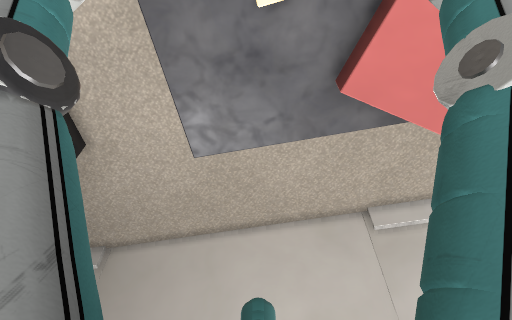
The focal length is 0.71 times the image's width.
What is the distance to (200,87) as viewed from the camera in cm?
39.7

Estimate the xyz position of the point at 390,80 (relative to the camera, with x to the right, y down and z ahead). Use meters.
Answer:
(0.132, -0.078, 0.361)

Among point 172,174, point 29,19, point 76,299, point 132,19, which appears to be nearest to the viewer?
point 76,299

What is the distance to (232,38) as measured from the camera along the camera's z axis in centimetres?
36.7

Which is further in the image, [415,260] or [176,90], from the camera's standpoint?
[415,260]

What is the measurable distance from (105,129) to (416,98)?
0.910 m

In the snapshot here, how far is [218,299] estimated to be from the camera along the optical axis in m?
1.071

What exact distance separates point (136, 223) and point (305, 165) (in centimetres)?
61.8

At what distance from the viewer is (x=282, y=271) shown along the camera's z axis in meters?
1.107

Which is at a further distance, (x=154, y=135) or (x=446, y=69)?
(x=154, y=135)

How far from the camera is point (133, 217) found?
125.7 centimetres

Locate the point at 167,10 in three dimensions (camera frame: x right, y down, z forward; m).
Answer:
(-0.085, -0.143, 0.352)

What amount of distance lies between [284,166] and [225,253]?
35.2 centimetres

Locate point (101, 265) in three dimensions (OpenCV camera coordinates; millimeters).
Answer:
(-537, 367, 1277)

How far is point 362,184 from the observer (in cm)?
117.7

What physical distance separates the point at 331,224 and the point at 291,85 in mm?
903

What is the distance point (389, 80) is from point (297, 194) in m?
0.860

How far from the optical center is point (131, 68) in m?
0.955

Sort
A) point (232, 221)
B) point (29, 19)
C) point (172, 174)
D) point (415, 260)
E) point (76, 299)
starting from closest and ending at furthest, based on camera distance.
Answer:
point (76, 299)
point (29, 19)
point (415, 260)
point (172, 174)
point (232, 221)

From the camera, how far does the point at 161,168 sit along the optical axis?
1.139 metres

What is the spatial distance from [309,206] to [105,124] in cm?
68.6

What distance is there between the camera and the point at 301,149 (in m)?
1.100

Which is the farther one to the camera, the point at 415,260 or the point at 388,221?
the point at 388,221
